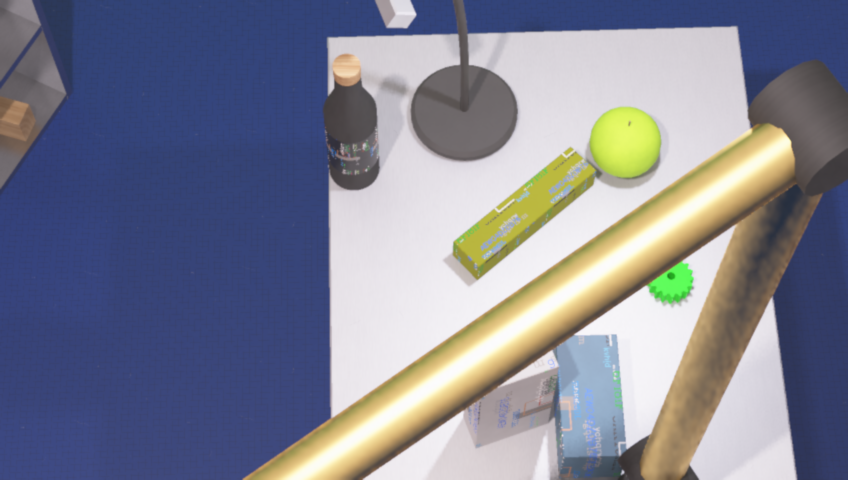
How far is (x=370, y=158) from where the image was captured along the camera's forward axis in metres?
1.952

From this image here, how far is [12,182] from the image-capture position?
9.286 ft

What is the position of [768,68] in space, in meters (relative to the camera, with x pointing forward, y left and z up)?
(2.927, -0.592, 0.295)

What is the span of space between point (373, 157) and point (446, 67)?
0.176 m

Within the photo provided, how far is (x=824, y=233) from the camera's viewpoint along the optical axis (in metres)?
2.790

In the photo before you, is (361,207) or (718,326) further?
(361,207)

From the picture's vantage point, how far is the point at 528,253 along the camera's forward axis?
1.970 meters

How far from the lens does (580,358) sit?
1837 millimetres

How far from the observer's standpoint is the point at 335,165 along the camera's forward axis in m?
1.964

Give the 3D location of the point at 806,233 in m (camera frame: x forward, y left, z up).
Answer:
(2.790, -0.626, 0.011)

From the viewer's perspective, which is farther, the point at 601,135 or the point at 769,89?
the point at 601,135

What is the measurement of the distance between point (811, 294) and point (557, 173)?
917mm

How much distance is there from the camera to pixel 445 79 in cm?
205.0

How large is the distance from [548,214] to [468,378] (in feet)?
2.857

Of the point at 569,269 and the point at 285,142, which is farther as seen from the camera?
the point at 285,142

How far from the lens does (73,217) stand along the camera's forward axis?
280.2 cm

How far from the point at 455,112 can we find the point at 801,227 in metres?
0.884

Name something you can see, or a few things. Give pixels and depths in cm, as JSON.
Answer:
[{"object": "bottle", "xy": [351, 127], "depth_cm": 187.5}, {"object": "gear", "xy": [673, 284], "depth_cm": 193.1}]
